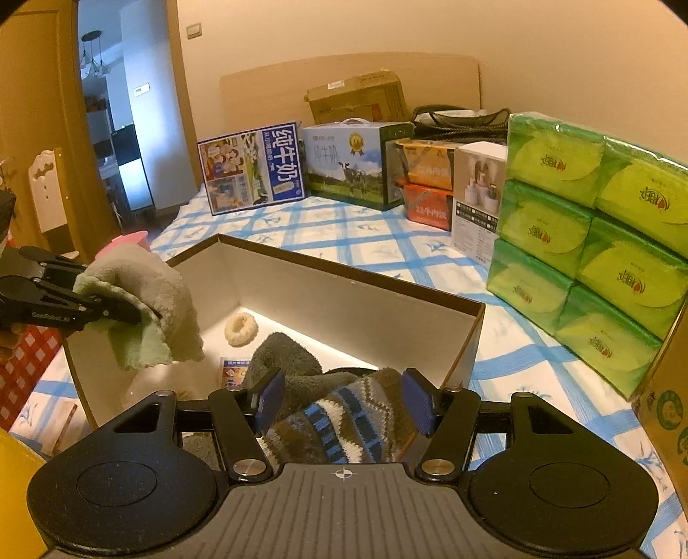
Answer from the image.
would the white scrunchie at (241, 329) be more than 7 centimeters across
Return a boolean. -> False
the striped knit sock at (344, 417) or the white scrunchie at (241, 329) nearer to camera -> The striped knit sock
